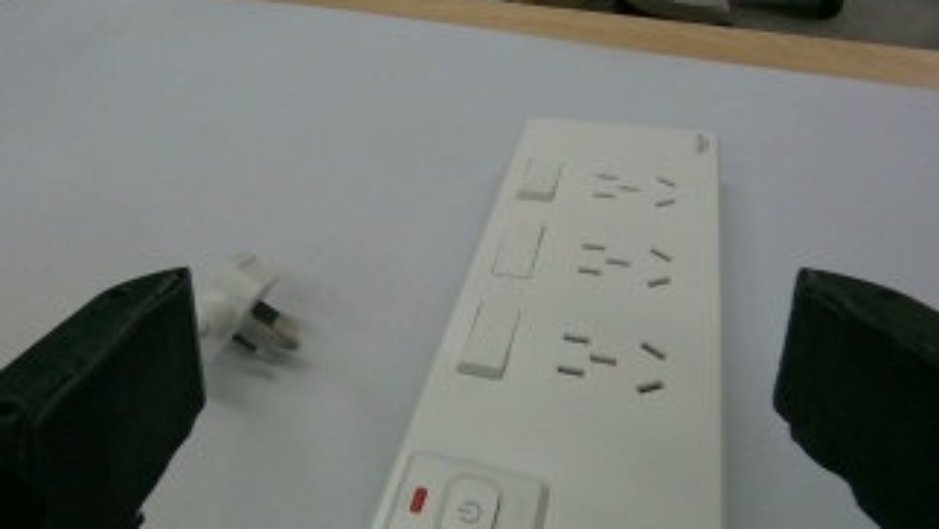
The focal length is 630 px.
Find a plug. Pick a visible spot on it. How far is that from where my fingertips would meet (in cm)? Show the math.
Where the fingertips would meet: pixel (479, 286), depth ≈ 11.2 cm
Plug: pixel (239, 318), depth ≈ 21.2 cm
Ahead = object depth - fingertip depth = 21.2 - 11.2 = 10.0 cm
Right of the fingertips ≈ -7.2 cm
Down from the fingertips ≈ 1.7 cm
Total distance = √(ahead² + right² + down²) = √(10.0² + (-7.2)² + 1.7²) = 12.4 cm
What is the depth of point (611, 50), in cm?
39.1
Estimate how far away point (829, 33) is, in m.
1.670
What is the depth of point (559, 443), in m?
0.174
